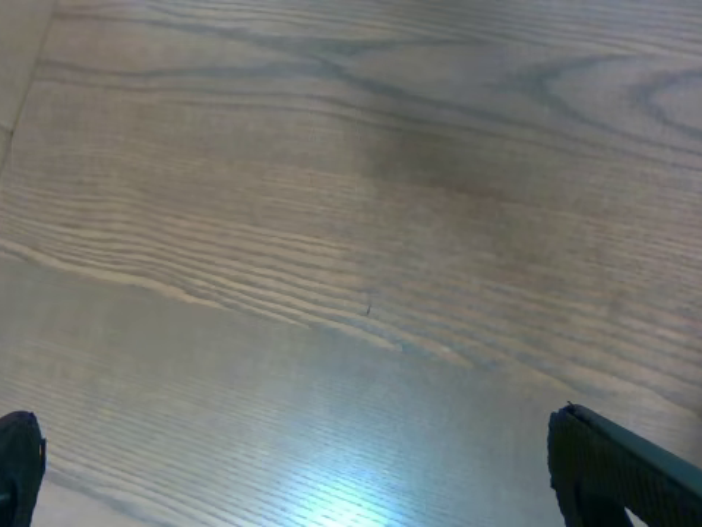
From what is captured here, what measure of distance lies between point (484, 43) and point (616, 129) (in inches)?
5.42

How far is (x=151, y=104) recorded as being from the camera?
18.80 inches

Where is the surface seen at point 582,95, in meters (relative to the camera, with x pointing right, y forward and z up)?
(0.199, 0.426, 0.145)

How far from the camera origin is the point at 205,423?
41.0 cm

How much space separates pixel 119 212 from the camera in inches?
18.06

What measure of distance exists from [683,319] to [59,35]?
2.203 ft

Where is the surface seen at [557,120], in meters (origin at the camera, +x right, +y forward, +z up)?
(0.178, 0.425, 0.123)

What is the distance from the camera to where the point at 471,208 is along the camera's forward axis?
419 mm

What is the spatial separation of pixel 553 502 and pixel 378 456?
0.443 feet

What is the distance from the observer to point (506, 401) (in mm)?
387

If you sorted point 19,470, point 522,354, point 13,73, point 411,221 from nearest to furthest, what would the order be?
point 19,470 → point 522,354 → point 411,221 → point 13,73

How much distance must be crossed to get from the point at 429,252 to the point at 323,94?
0.602 ft

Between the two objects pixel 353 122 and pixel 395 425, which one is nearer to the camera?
pixel 395 425

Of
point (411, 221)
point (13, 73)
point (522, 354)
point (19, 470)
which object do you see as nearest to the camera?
point (19, 470)

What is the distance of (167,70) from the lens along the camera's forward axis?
48.3 centimetres

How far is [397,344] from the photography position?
40.5 cm

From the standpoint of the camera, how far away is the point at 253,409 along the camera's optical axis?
1.338ft

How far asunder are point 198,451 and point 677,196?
1.486 feet

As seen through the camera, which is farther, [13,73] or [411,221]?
[13,73]

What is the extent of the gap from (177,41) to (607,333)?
1.614ft

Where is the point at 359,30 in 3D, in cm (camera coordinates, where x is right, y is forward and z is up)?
(0.7, 46.4, 22.8)

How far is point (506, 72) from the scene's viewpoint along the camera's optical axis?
43.8 centimetres

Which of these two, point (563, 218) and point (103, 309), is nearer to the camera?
point (563, 218)
